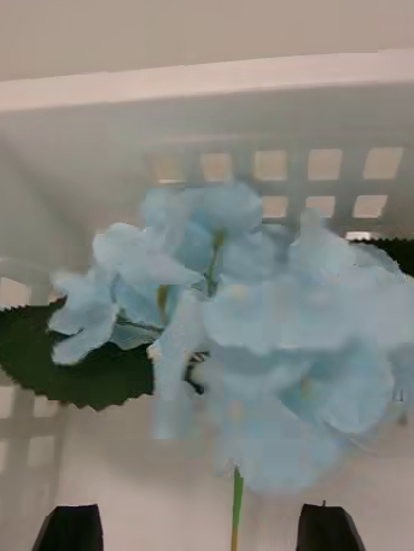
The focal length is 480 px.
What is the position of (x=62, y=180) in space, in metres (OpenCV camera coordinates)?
(-0.071, -0.047, 0.233)

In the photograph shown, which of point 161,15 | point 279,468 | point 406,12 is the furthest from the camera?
point 161,15

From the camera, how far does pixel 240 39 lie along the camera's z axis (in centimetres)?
32.8

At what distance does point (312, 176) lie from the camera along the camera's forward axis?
0.710 feet

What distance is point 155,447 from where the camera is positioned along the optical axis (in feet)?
0.845

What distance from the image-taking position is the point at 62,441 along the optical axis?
26.5cm

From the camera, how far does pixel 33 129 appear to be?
202mm

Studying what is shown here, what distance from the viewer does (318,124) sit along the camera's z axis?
0.185 metres

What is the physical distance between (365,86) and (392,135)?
28mm

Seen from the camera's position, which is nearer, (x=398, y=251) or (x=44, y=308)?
(x=44, y=308)

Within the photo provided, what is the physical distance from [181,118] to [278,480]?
141 millimetres

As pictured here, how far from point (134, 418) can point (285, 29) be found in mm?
272

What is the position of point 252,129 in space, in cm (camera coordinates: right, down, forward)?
(1.8, -5.9, 19.2)

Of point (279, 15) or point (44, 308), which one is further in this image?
point (279, 15)

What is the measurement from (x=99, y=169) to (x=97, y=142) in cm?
2.0

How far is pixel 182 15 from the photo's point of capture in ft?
1.127

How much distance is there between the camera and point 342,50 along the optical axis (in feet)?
1.019

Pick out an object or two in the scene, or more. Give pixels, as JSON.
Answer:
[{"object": "blue flower", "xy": [266, 363]}]
